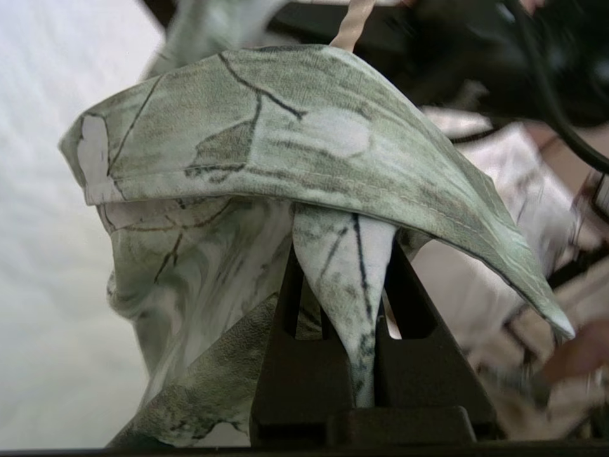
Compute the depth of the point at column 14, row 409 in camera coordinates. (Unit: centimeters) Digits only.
36.2

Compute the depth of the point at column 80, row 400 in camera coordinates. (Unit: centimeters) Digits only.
39.4

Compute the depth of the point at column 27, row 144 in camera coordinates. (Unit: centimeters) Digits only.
54.4

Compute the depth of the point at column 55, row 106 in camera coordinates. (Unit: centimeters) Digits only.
61.1

